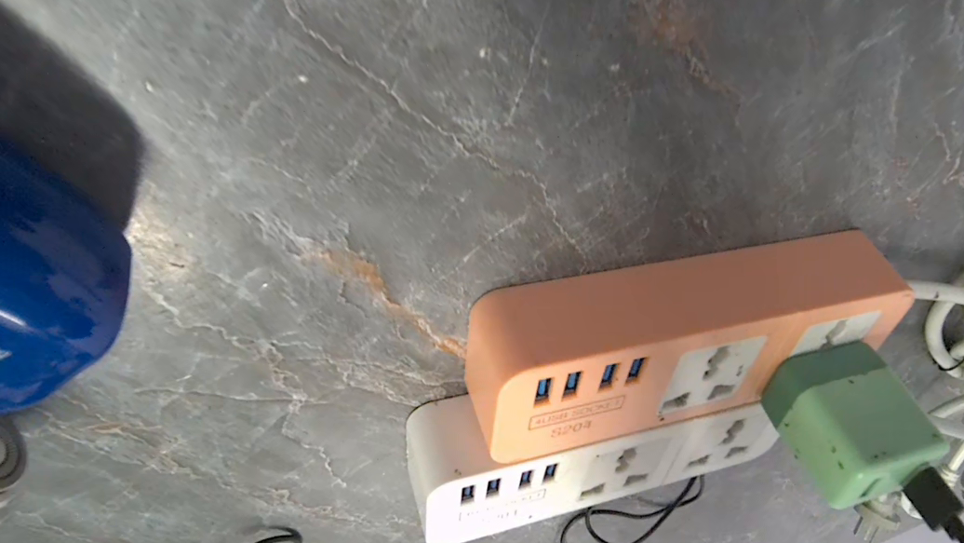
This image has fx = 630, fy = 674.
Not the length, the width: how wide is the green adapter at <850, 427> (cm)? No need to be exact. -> 4 cm
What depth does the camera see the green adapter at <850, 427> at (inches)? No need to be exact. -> 8 in
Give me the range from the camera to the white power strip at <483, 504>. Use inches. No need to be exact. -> 9 in
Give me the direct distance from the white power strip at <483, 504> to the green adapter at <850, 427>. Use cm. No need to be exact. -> 13 cm
